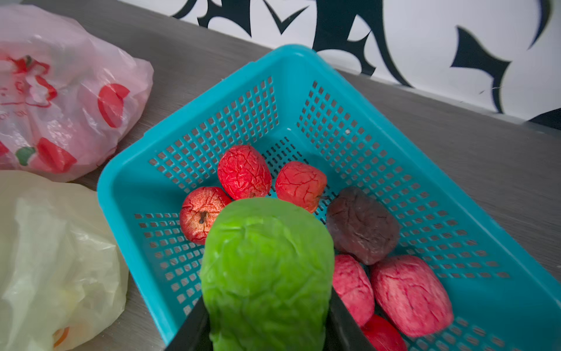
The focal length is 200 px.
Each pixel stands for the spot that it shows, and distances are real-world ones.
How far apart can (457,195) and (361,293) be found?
0.119 meters

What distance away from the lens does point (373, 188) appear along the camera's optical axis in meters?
0.241

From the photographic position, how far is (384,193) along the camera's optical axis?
228mm

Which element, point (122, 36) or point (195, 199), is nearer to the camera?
point (195, 199)

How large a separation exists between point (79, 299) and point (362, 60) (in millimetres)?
484

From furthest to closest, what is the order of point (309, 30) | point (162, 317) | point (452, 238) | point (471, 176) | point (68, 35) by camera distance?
point (309, 30) → point (471, 176) → point (68, 35) → point (452, 238) → point (162, 317)

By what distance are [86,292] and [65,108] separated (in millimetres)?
191

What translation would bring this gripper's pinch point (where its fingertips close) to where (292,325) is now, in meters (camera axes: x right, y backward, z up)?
(0.006, 0.028, 0.003)

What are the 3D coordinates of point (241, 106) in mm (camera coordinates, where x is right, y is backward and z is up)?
(-36, -231, 76)

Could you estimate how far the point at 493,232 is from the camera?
0.162 meters

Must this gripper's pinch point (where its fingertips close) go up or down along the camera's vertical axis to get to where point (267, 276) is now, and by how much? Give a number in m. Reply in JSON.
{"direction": "up", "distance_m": 0.019}

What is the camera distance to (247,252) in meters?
0.070

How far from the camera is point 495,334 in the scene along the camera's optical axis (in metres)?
0.172

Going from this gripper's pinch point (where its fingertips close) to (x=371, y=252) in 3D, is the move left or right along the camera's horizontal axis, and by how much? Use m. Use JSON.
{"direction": "right", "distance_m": 0.102}

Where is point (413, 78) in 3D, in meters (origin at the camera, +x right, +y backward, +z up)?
(0.244, -0.339, 0.158)

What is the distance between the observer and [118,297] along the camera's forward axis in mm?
222

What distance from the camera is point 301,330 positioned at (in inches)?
2.66

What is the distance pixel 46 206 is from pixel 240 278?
0.256 metres

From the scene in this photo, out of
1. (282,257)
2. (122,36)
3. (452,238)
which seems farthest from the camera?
(122,36)

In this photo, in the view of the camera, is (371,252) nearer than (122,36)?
Yes

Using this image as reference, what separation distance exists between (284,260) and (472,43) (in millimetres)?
396

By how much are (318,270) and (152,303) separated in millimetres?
151

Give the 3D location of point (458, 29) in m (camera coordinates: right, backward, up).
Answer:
(0.253, -0.267, 0.187)

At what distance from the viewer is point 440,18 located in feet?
0.872

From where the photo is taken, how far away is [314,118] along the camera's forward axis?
258 millimetres

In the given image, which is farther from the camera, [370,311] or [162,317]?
[370,311]

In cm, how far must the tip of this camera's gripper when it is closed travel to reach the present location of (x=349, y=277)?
13.2
